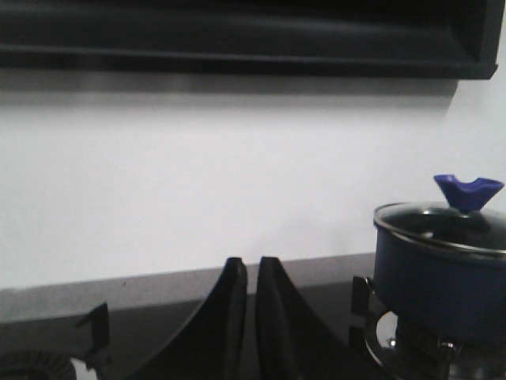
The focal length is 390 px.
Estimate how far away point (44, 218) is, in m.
0.549
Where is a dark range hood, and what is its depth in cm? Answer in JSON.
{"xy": [429, 39], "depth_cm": 59.3}
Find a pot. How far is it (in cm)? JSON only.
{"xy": [439, 265], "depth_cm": 33.1}
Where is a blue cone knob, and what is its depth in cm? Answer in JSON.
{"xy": [470, 197], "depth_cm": 36.4}
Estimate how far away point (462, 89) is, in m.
0.672
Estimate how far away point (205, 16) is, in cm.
51.8
